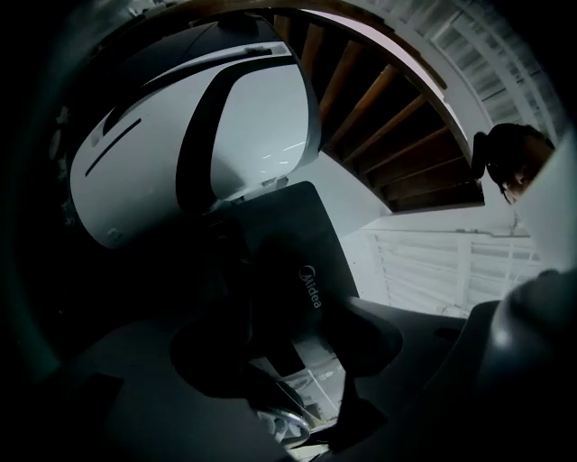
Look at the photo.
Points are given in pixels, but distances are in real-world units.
**Question:** What is the direct line distance between the point at (344, 127) and the point at (401, 187)?
**Answer:** About 104.1cm apart.

**Question:** From the camera's point of view, is the point at (220, 124) more than 10cm away?
**Answer:** Yes.

**Question:** Now find how far the point at (220, 124) is from the point at (233, 141).
**Answer:** It comes to 4.9cm.

**Question:** Looking at this photo, what's the depth of the point at (344, 127)?
**Answer:** About 119.9cm from the camera.

**Question:** Depth of the point at (369, 259) from the viewer?
**Answer:** I'd estimate 285.3cm.

**Question:** What distance separates the point at (401, 187) from the camera?
**Answer:** I'd say 144.3cm.

